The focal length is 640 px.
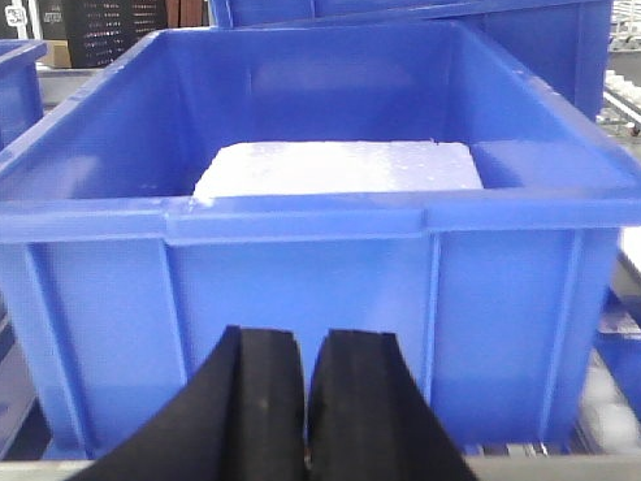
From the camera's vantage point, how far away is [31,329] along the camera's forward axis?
1.125ft

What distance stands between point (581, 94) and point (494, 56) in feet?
0.888

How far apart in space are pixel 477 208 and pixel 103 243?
0.595 ft

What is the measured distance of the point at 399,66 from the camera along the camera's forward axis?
721mm

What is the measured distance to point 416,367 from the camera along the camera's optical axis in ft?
1.170

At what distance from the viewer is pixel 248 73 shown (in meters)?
0.731

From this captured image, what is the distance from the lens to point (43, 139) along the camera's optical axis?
0.388 m

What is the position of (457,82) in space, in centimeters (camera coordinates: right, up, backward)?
(14.2, 16.5, -67.6)

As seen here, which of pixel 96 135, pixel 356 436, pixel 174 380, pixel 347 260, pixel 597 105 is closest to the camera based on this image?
pixel 356 436

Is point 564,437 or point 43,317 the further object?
point 564,437

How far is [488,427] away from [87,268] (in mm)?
242

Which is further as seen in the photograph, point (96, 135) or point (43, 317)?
point (96, 135)

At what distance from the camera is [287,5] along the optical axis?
2.348 feet

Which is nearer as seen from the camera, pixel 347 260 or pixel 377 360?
pixel 377 360

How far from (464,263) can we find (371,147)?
0.311m

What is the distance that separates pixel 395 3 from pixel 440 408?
496 millimetres

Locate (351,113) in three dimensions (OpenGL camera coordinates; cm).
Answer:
(3.6, 14.8, -74.7)

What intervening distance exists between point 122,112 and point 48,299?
0.261m

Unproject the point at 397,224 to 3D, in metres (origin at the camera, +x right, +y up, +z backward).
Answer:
(0.035, 0.008, -0.299)

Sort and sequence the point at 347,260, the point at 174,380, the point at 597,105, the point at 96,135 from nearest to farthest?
the point at 347,260
the point at 174,380
the point at 96,135
the point at 597,105

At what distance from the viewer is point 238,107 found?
0.747 meters

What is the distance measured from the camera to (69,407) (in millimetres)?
364

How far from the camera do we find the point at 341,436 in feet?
0.290
